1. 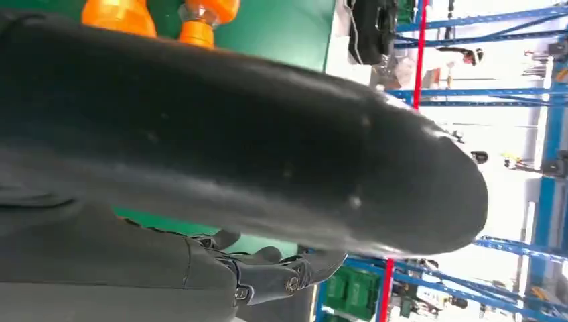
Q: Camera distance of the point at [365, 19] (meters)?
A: 1.17m
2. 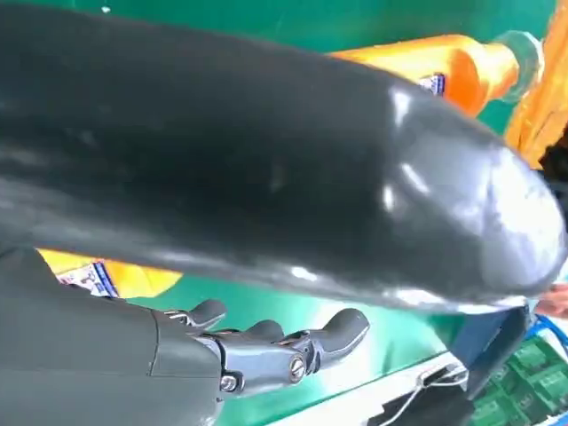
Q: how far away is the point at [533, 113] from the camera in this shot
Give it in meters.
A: 0.46m
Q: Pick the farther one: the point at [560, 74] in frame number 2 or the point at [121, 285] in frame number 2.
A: the point at [560, 74] in frame number 2
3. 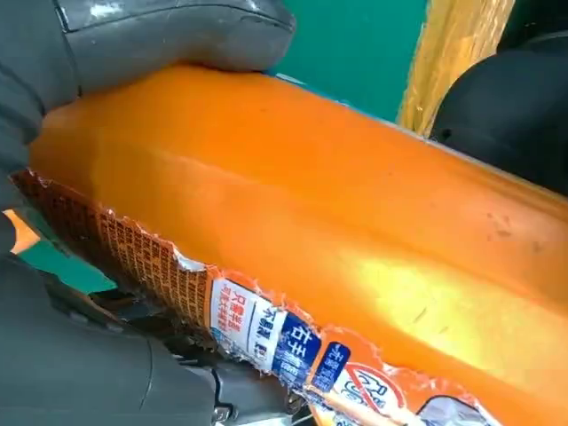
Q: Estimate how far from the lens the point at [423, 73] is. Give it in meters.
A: 0.42m
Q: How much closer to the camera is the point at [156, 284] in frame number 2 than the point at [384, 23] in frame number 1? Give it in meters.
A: 0.92m
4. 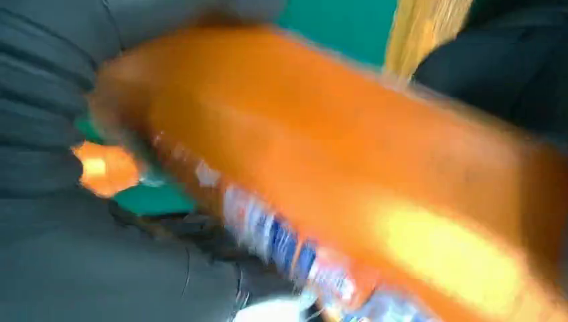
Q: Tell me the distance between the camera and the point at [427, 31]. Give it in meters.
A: 0.41m
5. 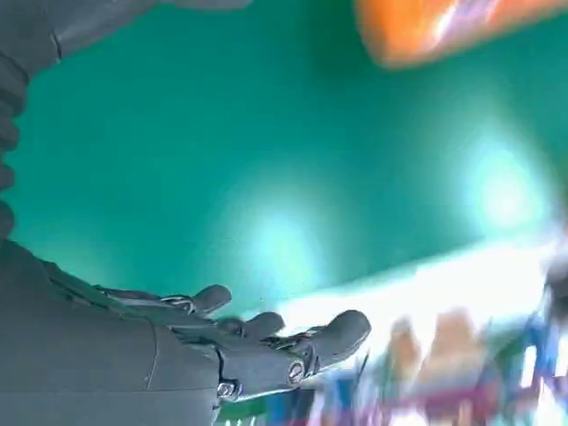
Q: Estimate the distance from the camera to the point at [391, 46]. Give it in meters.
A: 0.23m
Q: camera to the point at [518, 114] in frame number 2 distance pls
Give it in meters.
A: 0.45m
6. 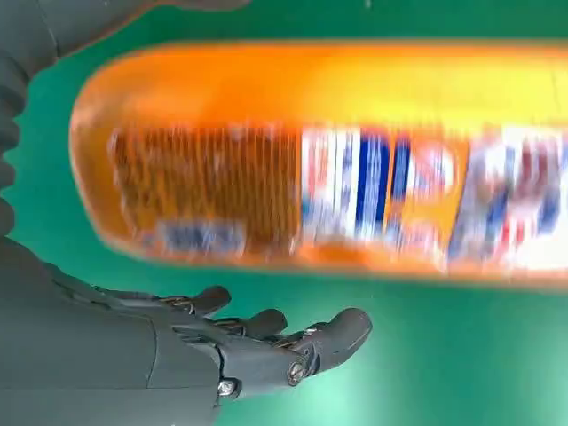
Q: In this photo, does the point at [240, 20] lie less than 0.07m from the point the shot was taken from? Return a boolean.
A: false
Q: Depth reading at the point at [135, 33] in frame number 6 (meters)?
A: 0.19m
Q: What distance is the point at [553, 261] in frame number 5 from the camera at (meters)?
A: 0.73m
